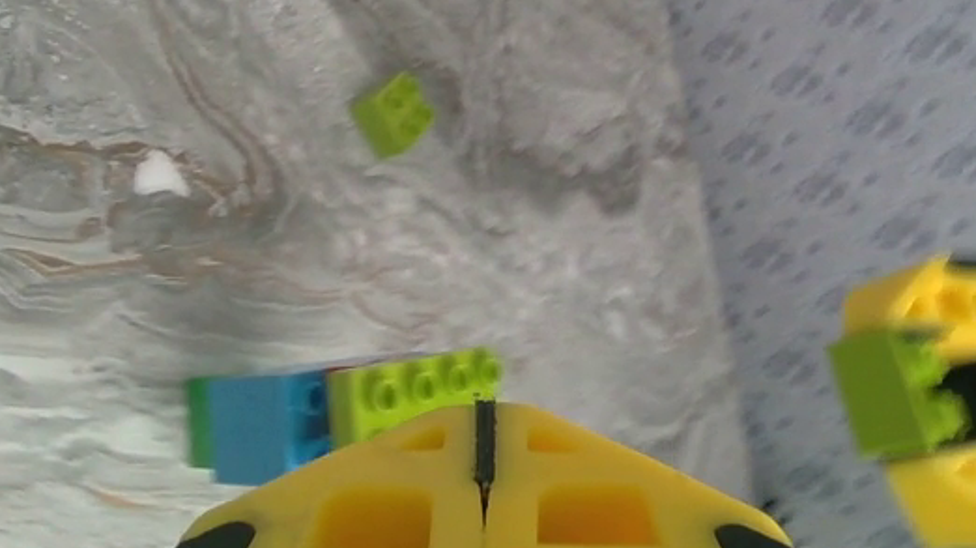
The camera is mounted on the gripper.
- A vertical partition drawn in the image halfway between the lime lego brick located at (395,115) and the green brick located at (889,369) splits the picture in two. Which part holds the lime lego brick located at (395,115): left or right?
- Left
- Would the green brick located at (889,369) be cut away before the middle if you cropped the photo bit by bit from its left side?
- No
